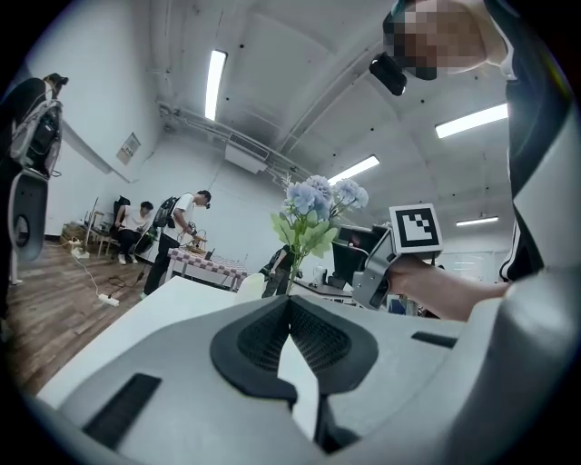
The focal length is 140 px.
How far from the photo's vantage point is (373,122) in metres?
1.921

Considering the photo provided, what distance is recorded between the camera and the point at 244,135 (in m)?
2.273

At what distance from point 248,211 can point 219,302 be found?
302.8 cm

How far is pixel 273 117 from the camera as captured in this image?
2.283 meters

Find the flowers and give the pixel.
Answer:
(318, 204)

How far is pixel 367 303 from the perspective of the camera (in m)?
0.158

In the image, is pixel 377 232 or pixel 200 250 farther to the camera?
pixel 200 250

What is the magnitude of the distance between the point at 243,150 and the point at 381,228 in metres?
3.248

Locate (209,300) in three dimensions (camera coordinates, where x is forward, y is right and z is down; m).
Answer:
(0.545, -0.371, 0.325)

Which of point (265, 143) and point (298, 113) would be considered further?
point (265, 143)

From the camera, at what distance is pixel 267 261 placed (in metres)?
3.534

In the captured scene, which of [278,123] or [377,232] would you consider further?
[278,123]

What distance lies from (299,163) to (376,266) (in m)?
3.985

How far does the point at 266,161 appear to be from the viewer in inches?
123.16

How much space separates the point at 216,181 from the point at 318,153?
2.598 meters

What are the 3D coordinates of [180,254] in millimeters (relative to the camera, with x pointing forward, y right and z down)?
(1282, -1214, 271)

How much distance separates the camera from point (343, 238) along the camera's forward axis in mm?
211

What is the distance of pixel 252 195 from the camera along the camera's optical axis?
11.326 ft
